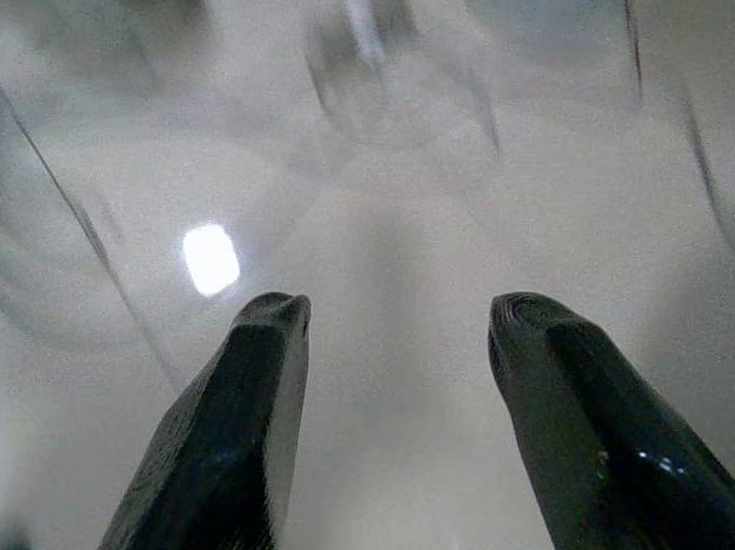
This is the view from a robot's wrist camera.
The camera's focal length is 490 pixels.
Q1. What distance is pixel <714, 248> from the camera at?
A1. 90.1 centimetres.

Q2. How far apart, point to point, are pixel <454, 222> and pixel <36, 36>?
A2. 82.4 centimetres.

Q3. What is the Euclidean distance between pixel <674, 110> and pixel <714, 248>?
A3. 29.6 centimetres.

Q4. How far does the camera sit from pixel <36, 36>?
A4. 88.0 centimetres.

